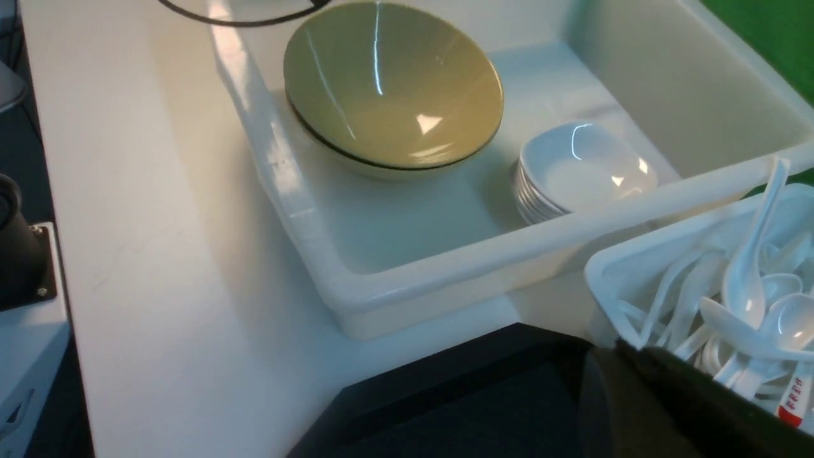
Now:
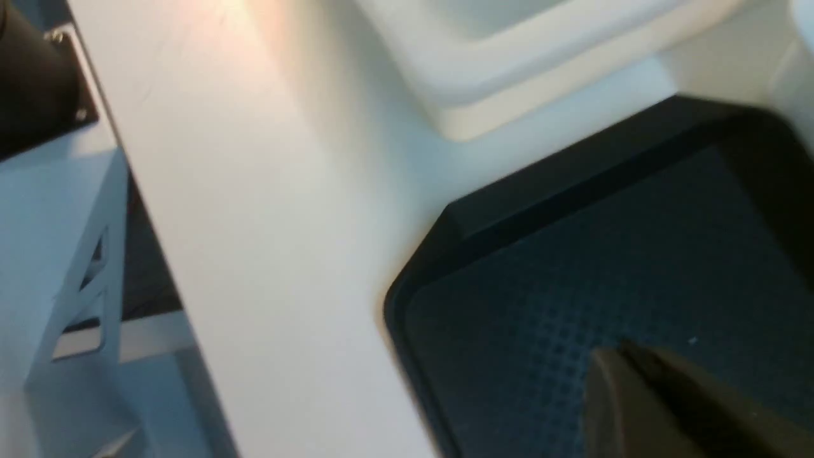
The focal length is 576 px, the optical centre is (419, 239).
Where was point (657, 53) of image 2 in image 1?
[506, 293]
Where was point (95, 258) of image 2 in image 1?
[10, 420]
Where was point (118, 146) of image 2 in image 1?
[68, 320]
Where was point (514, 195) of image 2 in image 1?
[395, 387]
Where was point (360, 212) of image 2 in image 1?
[269, 392]
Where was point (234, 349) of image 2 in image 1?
out of view
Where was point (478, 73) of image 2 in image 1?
[371, 292]
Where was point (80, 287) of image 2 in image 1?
out of view
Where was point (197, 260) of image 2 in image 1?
[117, 424]
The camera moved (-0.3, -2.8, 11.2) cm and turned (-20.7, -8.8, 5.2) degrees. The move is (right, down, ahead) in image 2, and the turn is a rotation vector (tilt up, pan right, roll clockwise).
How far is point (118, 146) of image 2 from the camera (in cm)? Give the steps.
Match in image 1: (68, 320)
Lens distortion: small
With the camera's turn undone = (68, 320) rotated by (20.7, 8.8, -5.2) degrees = (177, 137)
Shift in x = 177 - 118 = 59 px
Pixels from centre = 177 - 419 = -242 px
Depth = (focal length * move right - pixels from centre * move ahead) / shift = (576 * (-0.3) - (-242) * 11.2) / 59 = (-172.8 - (-2710.4)) / 59 = 2537.6 / 59 = 43.0 cm
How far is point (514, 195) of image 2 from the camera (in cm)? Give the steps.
Match in image 1: (395, 387)
Lens distortion: small
With the camera's turn undone = (395, 387) rotated by (20.7, 8.8, -5.2) degrees = (488, 173)
Shift in x = 488 - 514 = -26 px
Pixels from centre = 488 - 419 = 69 px
Depth = (focal length * move right - pixels from centre * move ahead) / shift = (576 * (-0.3) - 69 * 11.2) / (-26) = (-172.8 - 772.8) / (-26) = -945.6 / (-26) = 36.4 cm
